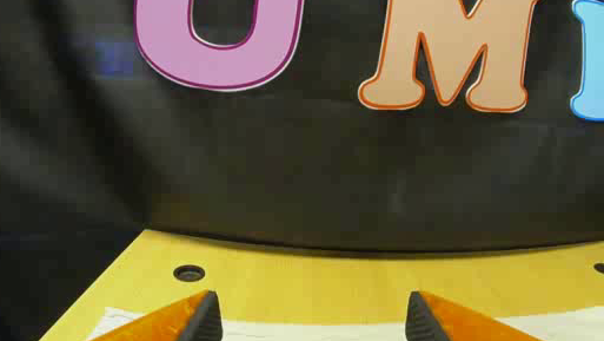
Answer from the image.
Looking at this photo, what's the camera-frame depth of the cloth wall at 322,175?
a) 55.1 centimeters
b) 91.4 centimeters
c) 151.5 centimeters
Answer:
a
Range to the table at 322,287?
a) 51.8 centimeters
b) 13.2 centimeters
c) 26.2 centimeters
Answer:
a
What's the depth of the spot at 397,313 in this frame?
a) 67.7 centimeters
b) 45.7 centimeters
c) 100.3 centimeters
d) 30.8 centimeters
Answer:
b
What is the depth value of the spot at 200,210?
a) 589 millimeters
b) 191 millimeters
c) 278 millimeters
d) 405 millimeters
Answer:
a
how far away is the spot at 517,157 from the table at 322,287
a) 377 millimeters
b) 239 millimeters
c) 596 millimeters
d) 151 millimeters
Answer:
a
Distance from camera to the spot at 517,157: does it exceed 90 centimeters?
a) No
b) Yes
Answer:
a
